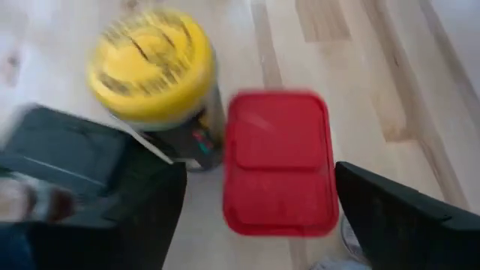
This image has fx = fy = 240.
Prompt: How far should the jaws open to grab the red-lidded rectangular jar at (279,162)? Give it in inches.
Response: 1.8

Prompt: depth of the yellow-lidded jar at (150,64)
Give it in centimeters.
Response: 8.6

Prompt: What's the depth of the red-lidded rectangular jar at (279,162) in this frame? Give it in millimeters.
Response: 101

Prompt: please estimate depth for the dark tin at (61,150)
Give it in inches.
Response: 4.1

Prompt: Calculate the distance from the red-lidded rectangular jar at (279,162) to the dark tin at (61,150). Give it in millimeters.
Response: 94

